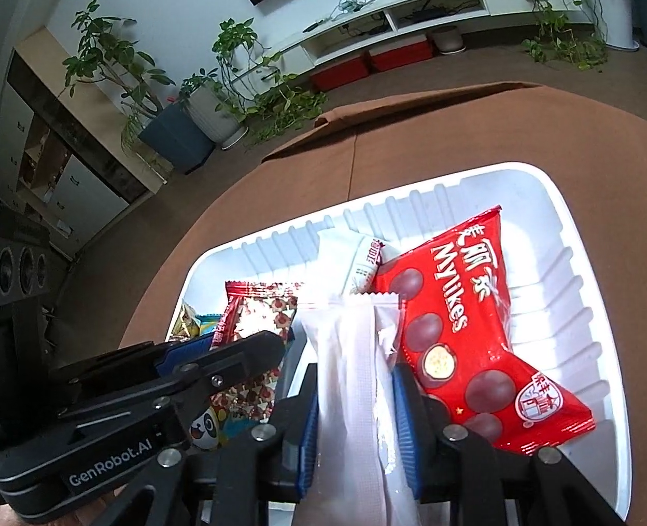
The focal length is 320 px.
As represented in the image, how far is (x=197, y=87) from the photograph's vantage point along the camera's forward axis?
1.762 metres

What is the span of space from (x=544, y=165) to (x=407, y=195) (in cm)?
9.8

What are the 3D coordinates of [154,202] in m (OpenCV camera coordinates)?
(-1.508, -0.564, 2.510)

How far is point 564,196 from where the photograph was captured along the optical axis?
14.3 cm

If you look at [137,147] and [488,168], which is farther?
[137,147]

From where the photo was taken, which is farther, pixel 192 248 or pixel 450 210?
pixel 192 248

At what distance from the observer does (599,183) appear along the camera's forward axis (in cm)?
13.3

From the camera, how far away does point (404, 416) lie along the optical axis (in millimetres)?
82

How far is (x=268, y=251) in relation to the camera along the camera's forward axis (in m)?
0.226

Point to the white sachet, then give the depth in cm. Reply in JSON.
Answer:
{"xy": [356, 399], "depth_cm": 9.9}

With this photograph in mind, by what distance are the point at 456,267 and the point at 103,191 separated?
3.665 meters

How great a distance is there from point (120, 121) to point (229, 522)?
3.114 meters

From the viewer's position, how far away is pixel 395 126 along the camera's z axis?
0.271 meters

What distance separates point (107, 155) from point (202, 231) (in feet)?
9.830

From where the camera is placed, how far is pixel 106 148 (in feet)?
7.359

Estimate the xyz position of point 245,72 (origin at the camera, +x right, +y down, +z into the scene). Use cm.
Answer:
(-51.0, -119.2, 169.1)

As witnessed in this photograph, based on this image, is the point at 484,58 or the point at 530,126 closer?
the point at 530,126

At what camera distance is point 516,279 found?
0.444ft
